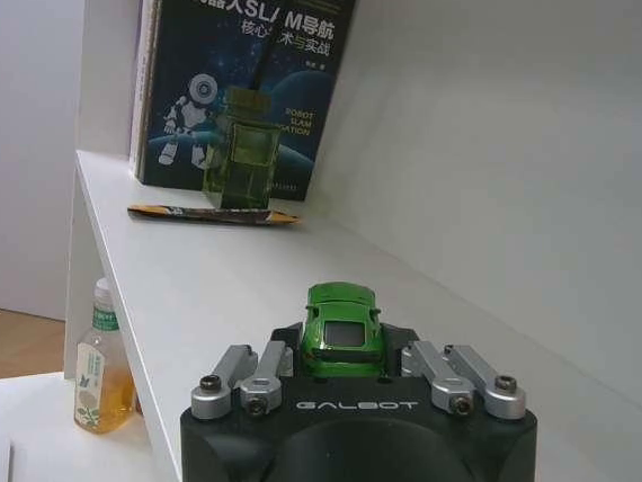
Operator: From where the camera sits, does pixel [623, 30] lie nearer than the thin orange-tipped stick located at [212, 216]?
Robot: Yes
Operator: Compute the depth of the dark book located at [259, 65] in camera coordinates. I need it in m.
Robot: Around 0.400 meters
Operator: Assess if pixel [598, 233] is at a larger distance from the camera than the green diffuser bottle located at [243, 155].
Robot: No
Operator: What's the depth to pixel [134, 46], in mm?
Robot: Around 539 millimeters
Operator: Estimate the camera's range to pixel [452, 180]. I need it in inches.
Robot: Around 13.7 inches
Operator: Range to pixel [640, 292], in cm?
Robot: Around 23.7 centimeters
